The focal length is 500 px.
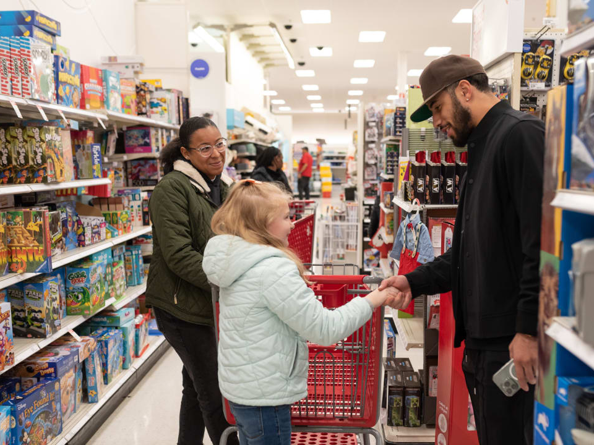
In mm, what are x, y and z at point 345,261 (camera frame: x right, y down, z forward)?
(704, 565, 7219)

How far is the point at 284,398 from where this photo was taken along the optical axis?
1.79 meters

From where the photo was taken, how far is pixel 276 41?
39.2 feet

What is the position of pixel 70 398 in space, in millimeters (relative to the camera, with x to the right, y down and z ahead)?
(-1428, 1112, 3263)

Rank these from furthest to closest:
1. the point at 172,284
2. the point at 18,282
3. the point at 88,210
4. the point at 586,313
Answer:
the point at 88,210
the point at 18,282
the point at 172,284
the point at 586,313

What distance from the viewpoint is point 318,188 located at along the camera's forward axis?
78.4ft

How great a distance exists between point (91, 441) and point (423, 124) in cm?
321

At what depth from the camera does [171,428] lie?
11.6ft

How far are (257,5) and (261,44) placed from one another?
327 centimetres

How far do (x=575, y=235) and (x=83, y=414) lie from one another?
3.26m

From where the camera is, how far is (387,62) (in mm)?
14567

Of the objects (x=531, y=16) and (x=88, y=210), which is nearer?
(x=88, y=210)

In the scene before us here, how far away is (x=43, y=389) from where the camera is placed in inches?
115

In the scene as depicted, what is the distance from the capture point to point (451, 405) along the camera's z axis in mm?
2703

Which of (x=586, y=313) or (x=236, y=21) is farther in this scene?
(x=236, y=21)

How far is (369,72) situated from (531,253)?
1568 cm

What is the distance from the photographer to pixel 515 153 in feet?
5.22

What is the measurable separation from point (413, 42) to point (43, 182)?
10859 mm

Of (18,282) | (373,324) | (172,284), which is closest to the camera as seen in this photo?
(373,324)

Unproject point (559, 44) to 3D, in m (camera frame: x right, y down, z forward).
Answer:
(1.50, -1.02, 2.80)

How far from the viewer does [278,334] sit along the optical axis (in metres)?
1.78

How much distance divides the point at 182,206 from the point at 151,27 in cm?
396

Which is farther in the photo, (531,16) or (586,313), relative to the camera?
(531,16)
